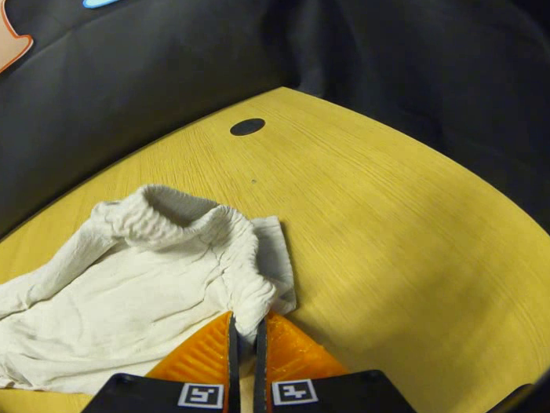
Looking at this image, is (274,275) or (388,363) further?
(274,275)

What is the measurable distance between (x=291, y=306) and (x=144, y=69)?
0.482 metres

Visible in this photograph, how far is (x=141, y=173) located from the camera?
0.355 m

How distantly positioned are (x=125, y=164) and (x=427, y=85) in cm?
62.6

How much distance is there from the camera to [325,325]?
0.134 m

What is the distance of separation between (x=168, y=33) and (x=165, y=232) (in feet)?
1.459

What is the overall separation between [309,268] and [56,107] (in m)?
0.518

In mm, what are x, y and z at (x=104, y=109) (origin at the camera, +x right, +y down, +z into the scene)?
(-313, -212, 361)

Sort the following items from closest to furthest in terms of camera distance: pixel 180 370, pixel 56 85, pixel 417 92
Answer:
pixel 180 370 < pixel 56 85 < pixel 417 92

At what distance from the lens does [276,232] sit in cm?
18.8

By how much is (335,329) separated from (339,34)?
62.1 centimetres

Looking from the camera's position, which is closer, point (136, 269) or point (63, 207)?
point (136, 269)

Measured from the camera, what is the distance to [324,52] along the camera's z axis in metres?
0.466

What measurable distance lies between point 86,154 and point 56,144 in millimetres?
75

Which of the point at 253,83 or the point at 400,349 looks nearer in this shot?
the point at 400,349

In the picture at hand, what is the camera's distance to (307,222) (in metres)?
0.198

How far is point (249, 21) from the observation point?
37.9cm

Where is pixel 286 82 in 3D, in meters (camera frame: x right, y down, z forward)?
(0.034, -0.314, 0.505)

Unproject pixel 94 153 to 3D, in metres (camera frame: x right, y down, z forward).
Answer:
(-0.362, -0.126, 0.405)

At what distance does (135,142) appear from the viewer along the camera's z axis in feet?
1.443

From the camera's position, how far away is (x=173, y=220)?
0.476ft

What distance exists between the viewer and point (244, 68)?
44.9 cm

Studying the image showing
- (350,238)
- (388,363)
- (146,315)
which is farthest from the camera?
(350,238)
